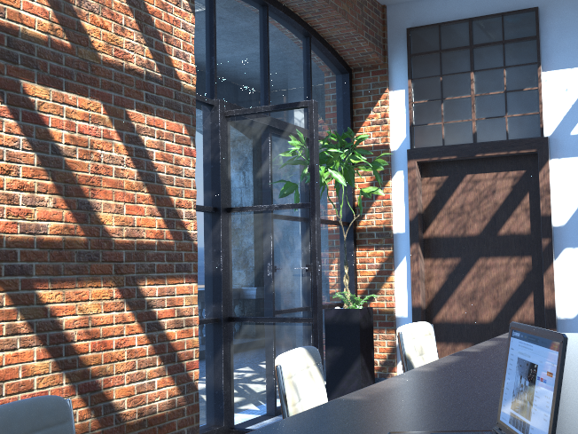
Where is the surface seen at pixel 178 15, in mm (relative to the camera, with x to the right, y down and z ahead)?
(-686, -1250, 4874)

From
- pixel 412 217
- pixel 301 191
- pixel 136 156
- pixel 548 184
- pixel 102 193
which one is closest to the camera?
pixel 102 193

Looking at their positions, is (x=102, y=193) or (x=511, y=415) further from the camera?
(x=102, y=193)

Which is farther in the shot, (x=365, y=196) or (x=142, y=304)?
(x=365, y=196)

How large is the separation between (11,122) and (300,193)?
2.57 metres

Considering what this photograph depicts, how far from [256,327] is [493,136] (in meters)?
3.32

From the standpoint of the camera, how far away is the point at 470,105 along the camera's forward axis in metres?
7.84

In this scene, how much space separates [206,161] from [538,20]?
3.73 meters

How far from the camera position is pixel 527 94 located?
7584 millimetres

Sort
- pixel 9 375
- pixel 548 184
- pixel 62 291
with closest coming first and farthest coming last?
pixel 9 375, pixel 62 291, pixel 548 184

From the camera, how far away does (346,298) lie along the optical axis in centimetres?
667

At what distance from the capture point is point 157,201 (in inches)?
181

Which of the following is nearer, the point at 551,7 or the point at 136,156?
the point at 136,156

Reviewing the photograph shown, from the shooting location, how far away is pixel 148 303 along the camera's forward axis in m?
4.47

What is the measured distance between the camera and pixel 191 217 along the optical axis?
489cm

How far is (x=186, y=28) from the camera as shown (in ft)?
16.2

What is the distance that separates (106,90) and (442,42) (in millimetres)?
4680

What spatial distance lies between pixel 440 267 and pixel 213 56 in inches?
133

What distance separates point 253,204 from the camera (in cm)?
596

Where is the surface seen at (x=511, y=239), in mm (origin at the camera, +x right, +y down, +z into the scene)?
(2183, 217, 7689)

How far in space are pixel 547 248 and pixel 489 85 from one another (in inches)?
66.9

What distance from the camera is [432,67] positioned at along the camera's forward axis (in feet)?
26.4

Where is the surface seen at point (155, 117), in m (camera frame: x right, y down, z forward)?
(-0.78, -0.58, 4.61)
